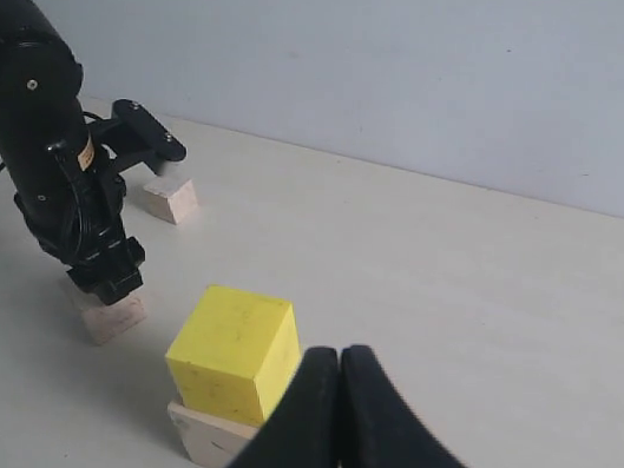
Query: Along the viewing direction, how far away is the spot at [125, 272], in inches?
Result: Roughly 18.6 in
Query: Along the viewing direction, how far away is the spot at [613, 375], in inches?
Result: Roughly 18.8 in
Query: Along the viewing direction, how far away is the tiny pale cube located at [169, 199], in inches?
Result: Roughly 24.9 in
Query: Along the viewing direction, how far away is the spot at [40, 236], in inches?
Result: Roughly 17.2 in
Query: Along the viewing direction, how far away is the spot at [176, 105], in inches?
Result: Roughly 31.9 in
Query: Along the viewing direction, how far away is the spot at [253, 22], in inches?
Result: Roughly 25.7 in
